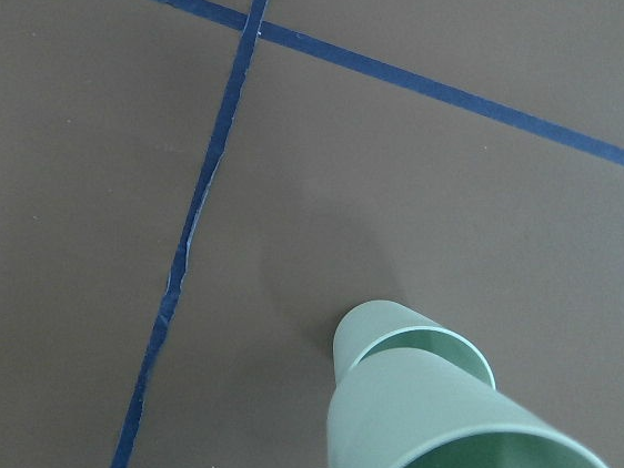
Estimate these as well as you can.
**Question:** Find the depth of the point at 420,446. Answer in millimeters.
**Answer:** 138 mm or so.

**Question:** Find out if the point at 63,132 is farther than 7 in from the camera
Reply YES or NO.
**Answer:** YES

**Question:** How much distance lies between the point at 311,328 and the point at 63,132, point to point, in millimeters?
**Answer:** The distance is about 185 mm.

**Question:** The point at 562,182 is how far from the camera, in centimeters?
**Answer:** Maybe 33 cm.

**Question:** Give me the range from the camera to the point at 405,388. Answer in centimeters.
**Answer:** Depth: 17 cm.

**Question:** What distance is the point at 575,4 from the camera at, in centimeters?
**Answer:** Estimated at 31 cm.

